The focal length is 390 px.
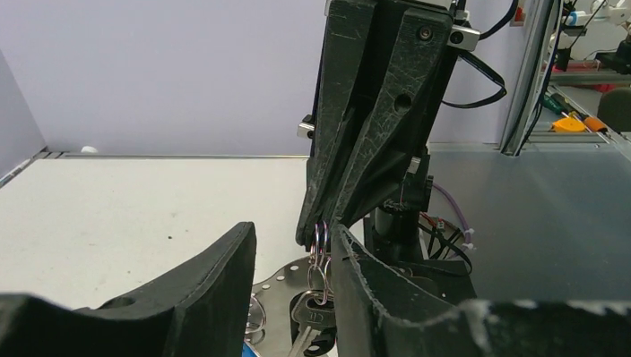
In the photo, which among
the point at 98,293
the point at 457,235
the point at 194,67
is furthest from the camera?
the point at 194,67

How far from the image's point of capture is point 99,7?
724mm

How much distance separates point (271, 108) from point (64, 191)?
1.417ft

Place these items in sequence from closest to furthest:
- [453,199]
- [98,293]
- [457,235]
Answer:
[98,293] < [457,235] < [453,199]

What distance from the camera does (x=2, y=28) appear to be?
756mm

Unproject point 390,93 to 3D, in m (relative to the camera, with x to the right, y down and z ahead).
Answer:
(0.035, -0.040, 0.186)

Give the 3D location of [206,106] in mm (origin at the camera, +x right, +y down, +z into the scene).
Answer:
(-232, -154, 822)

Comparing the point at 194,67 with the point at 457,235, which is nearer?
the point at 457,235

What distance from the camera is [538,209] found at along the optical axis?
63.2 centimetres

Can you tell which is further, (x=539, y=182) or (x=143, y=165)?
(x=143, y=165)

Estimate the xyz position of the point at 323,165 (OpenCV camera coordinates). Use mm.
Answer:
(4, -6, 187)

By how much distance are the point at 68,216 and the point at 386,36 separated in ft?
2.199

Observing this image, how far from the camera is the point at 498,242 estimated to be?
0.572m

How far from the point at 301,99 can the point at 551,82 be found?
2.772 feet

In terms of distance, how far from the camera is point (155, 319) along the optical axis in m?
0.053

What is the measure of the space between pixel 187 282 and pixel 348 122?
126 mm

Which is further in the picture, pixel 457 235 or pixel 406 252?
pixel 457 235

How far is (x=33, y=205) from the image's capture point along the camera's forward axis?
2.268 ft

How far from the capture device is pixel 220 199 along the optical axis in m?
0.686

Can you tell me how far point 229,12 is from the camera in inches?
28.18

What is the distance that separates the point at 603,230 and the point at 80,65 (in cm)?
99.4

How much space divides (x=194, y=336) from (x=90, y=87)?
0.905m

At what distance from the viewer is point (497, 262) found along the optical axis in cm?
54.0
